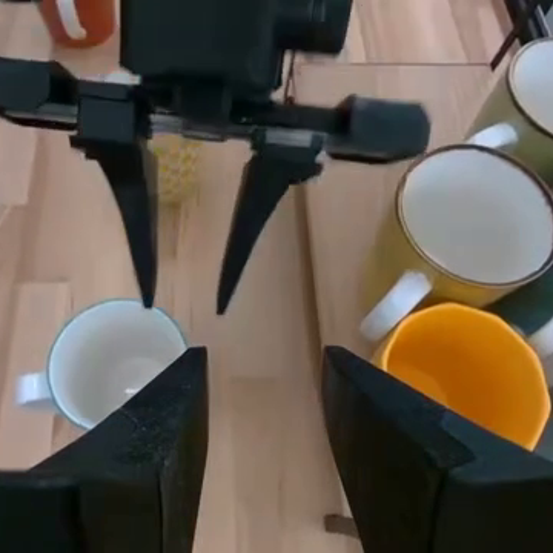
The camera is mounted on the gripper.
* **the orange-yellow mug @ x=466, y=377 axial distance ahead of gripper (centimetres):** 18.4
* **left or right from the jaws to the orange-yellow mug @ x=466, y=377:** right
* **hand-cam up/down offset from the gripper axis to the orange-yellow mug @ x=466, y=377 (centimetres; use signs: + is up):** -11.6
